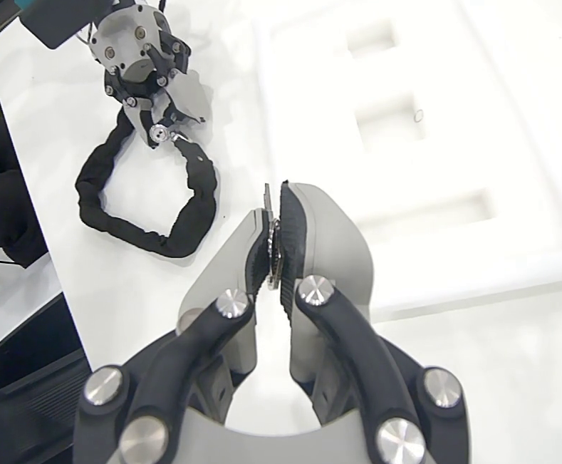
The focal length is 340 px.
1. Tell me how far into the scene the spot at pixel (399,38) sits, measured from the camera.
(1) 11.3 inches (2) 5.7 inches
(1)
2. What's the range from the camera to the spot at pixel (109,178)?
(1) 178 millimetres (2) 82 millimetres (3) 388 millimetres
(3)
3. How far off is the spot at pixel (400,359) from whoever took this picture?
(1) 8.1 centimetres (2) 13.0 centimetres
(1)
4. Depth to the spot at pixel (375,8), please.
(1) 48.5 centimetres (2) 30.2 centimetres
(2)
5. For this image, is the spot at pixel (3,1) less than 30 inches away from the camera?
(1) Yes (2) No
(2)
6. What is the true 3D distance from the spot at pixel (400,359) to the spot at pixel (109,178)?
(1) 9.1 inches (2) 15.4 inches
(2)
